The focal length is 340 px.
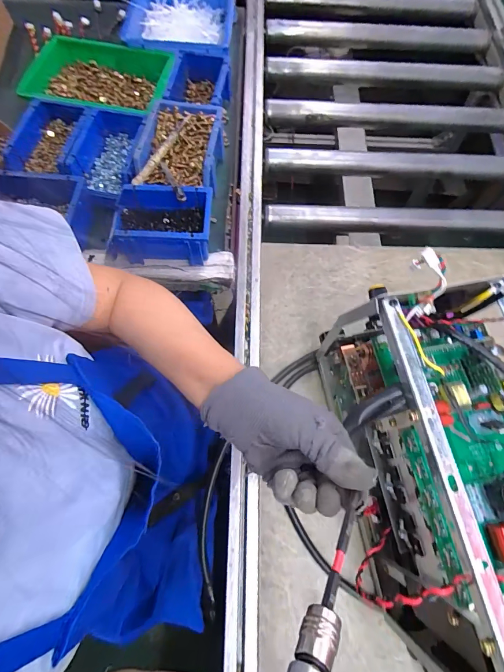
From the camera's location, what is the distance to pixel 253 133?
72.9 cm

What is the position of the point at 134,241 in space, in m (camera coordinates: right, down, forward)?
(-0.172, -0.139, 0.512)

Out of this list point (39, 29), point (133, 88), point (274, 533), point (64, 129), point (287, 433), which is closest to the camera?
point (287, 433)

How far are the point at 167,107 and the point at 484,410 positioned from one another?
67.0cm

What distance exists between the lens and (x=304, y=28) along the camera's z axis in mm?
905

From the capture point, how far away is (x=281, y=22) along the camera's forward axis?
0.903 meters

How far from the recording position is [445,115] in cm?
78.5

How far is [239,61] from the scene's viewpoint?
832 mm

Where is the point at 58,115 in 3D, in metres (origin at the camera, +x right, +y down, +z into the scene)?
(-0.340, -0.390, 0.624)

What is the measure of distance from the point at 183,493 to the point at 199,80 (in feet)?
2.552

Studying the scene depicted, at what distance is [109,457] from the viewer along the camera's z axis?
300 mm

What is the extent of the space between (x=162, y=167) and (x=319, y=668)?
62.8 centimetres

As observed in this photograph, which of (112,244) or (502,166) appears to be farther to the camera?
(502,166)

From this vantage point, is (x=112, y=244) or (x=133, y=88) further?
(x=133, y=88)

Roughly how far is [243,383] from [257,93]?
0.775m

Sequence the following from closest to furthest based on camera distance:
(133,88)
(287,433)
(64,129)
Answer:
(287,433) → (64,129) → (133,88)

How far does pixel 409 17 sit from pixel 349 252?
0.913 metres

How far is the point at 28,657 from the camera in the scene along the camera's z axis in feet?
0.652

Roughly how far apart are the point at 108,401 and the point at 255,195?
51.4 cm

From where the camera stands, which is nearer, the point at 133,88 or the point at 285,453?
the point at 285,453

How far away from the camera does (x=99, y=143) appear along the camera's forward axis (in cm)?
64.3

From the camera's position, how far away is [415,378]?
0.914 ft

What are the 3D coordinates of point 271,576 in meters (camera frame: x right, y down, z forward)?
(0.026, 0.308, 0.424)
